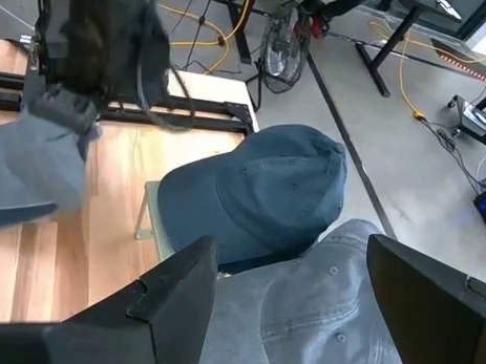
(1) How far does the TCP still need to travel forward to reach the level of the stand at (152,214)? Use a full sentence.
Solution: Along the tool axis, the stand at (152,214) sits beyond the tool tip by 28.8cm.
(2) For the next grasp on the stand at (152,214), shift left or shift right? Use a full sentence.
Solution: To grasp the stand at (152,214), the jaws have to slide left.
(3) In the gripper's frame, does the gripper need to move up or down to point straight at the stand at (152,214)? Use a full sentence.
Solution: In the gripper frame, the vertical direction toward the stand at (152,214) is down.
